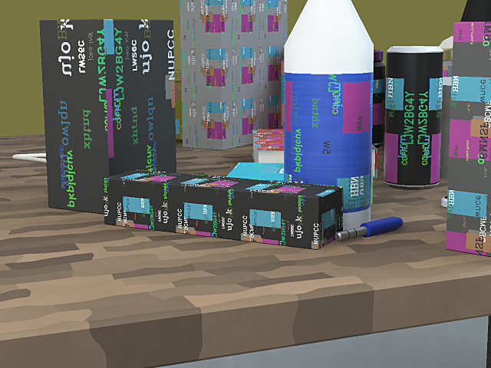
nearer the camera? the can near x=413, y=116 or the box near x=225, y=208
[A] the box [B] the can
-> A
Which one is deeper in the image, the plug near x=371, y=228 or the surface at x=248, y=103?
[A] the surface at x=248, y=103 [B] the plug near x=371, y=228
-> A
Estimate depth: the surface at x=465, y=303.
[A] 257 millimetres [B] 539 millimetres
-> B
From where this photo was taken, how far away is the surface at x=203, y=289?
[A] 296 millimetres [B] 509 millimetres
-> B
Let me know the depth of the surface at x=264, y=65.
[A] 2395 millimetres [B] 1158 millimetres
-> B
